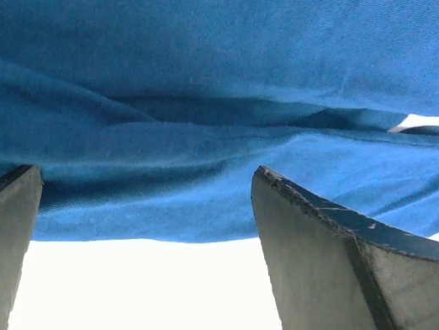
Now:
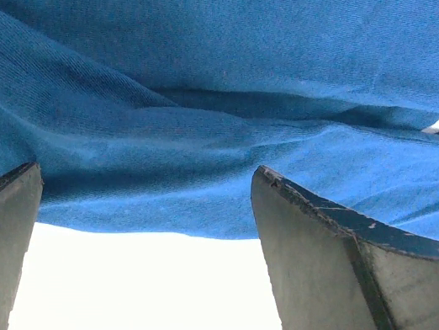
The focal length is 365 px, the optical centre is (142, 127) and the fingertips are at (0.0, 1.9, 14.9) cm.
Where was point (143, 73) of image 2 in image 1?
[104, 82]
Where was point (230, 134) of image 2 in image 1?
[197, 144]
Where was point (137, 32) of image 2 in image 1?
[97, 39]
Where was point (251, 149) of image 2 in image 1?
[220, 156]
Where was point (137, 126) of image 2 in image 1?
[98, 141]
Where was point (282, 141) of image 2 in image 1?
[251, 148]
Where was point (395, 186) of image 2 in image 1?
[363, 184]
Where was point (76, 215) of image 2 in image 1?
[40, 226]
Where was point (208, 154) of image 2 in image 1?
[176, 162]
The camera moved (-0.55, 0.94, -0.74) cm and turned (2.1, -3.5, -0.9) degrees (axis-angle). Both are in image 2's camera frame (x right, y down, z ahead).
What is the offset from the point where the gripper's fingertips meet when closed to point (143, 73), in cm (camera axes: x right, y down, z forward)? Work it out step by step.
Match in image 1: (104, 82)
Lens distortion: small
With the camera's turn undone = (104, 82) rotated by (-2.1, 3.5, 0.9) degrees = (127, 95)
Shift in y = 95 - 73 = 22 px
Pixels from centre = 95 - 127 = -32 px
Depth = (focal length × move down - pixels from centre × move ahead) / shift = (365 × 0.94 - (-32) × (-0.74)) / 22 = (343.1 - 23.68) / 22 = 319.42 / 22 = 14.5 cm
Right of the camera = (x - centre x) × depth / focal length = (143 - 142) × 14.5 / 365 = 0.0 cm
Down from the camera = (y - centre y) × depth / focal length = (73 - 127) × 14.5 / 365 = -2.1 cm
Offset = (right, down, depth) - fingertips = (0.0, -2.1, 14.5) - (0.0, 1.9, 14.9) = (0.0, -4.0, -0.4) cm
If I closed now, would that point be between the fingertips? no
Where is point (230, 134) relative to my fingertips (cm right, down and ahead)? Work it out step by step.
Match in image 1: (197, 144)
Lens distortion: small
With the camera's turn undone = (197, 144) rotated by (-2.1, 3.5, 0.9) degrees = (220, 159)
Shift in y = 159 - 134 = 25 px
Pixels from centre = 159 - 127 = 32 px
Depth = (focal length × move down - pixels from centre × move ahead) / shift = (365 × 0.94 - 32 × (-0.74)) / 25 = (343.1 - (-23.68)) / 25 = 366.78 / 25 = 14.7 cm
Right of the camera = (x - centre x) × depth / focal length = (230 - 142) × 14.7 / 365 = 3.5 cm
Down from the camera = (y - centre y) × depth / focal length = (134 - 127) × 14.7 / 365 = 0.3 cm
Offset = (right, down, depth) - fingertips = (3.5, 0.3, 14.7) - (0.0, 1.9, 14.9) = (3.5, -1.6, -0.2) cm
If I closed now, would that point be between the fingertips? maybe
